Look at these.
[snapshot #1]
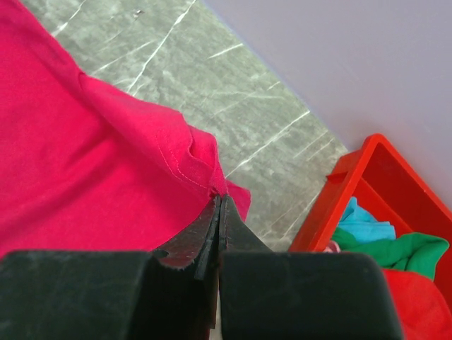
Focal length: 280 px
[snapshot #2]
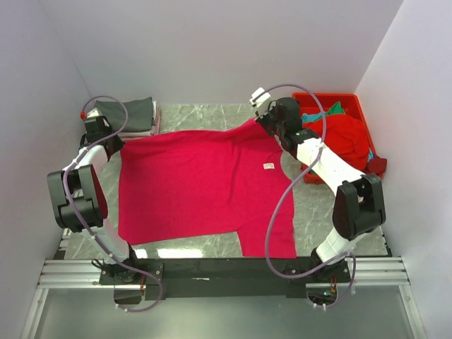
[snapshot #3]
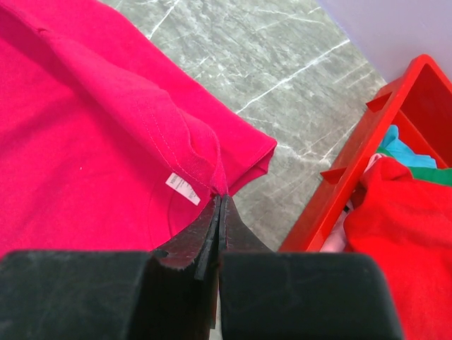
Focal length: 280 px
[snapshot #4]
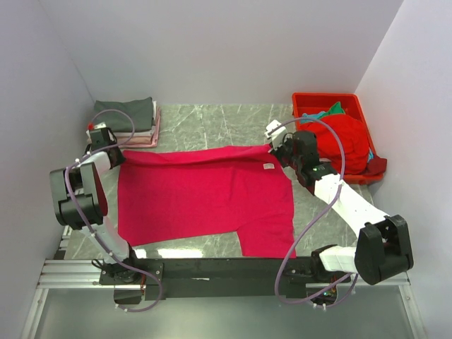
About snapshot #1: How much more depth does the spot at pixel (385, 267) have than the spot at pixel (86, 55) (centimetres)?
The gap is 6.4 cm.
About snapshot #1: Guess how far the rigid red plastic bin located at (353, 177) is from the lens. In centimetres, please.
It's about 36.2 cm away.
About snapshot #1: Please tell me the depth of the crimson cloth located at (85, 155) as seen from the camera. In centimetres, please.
29.9 cm.
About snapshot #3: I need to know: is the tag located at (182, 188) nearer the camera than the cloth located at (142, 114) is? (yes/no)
No
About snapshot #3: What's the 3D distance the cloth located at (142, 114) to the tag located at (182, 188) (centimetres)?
About 11.3 cm.
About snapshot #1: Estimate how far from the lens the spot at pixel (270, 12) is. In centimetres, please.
The depth is 36.6 cm.
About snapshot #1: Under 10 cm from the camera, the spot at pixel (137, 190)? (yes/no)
No
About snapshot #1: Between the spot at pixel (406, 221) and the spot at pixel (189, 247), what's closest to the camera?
The spot at pixel (189, 247) is in front.
